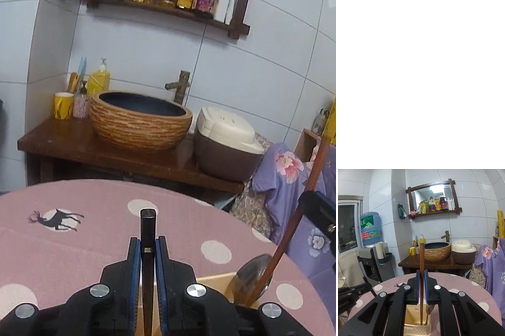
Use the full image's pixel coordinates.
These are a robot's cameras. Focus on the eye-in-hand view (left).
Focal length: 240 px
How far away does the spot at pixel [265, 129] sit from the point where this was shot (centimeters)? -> 122.6 centimeters
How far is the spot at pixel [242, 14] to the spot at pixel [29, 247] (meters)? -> 1.183 meters
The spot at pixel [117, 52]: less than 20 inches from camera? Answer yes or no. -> no
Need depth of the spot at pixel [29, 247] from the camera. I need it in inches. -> 13.9 inches
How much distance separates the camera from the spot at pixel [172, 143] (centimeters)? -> 85.2 centimeters
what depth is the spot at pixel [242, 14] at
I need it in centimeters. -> 92.6 centimeters
